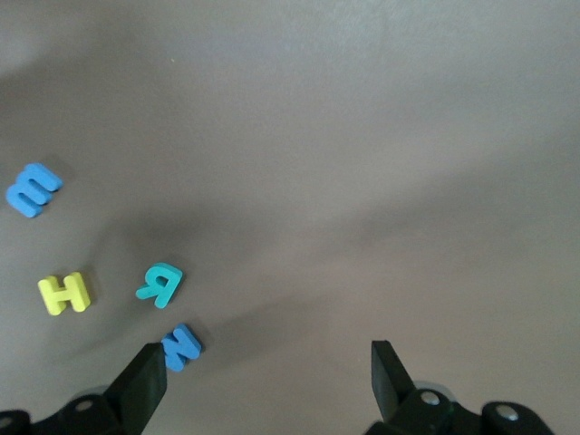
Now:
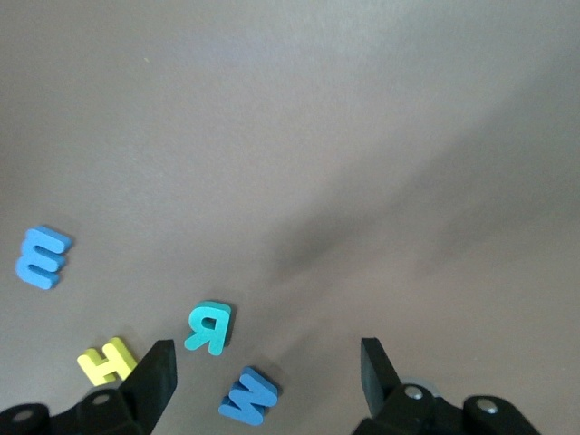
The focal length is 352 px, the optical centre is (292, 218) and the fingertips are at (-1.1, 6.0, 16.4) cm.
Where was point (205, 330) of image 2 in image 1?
[156, 285]
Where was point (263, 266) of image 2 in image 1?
[223, 245]
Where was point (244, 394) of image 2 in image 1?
[173, 344]
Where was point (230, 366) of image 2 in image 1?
[168, 319]
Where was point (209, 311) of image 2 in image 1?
[164, 271]
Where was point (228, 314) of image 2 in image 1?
[180, 277]
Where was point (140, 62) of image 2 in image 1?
[162, 59]
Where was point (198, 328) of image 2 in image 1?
[151, 283]
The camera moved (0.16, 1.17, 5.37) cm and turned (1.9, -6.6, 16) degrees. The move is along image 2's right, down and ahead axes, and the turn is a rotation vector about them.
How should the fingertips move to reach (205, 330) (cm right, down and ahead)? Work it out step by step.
In image 1: (156, 285)
Lens distortion: small
With the camera's turn undone = (156, 285) rotated by (-1.9, 6.6, -16) degrees = (224, 323)
Shift in x = 224 - 205 = 19 px
Pixels from centre = 224 - 292 = -68 px
Depth = (focal length * move right - pixels from centre * move ahead) / shift = (352 * 0.16 - (-68) * 5.37) / 19 = (56.32 - (-365.16)) / 19 = 421.48 / 19 = 22.2 cm
Right of the camera = (x - centre x) * depth / focal length = (205 - 292) * 22.2 / 352 = -5.5 cm
Down from the camera = (y - centre y) * depth / focal length = (330 - 218) * 22.2 / 352 = 7.1 cm
From the fingertips = (right, down, depth) - fingertips = (-5.5, 7.1, 22.2) - (-1.1, 6.0, 16.4) = (-4.4, 1.1, 5.8) cm
Between the fingers? no
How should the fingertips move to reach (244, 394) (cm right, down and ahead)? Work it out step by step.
In image 1: (173, 344)
Lens distortion: small
With the camera's turn undone = (173, 344) rotated by (-1.9, 6.6, -16) degrees = (255, 376)
Shift in y = 376 - 394 = -18 px
Pixels from centre = 376 - 218 = 158 px
Depth = (focal length * move down - pixels from centre * move ahead) / shift = (352 * 1.17 - 158 * 5.37) / (-18) = (411.84 - 848.46) / (-18) = -436.62 / (-18) = 24.3 cm
Right of the camera = (x - centre x) * depth / focal length = (244 - 292) * 24.3 / 352 = -3.3 cm
Down from the camera = (y - centre y) * depth / focal length = (394 - 218) * 24.3 / 352 = 12.2 cm
From the fingertips = (right, down, depth) - fingertips = (-3.3, 12.2, 24.3) - (-1.1, 6.0, 16.4) = (-2.2, 6.2, 7.9) cm
Between the fingers? no
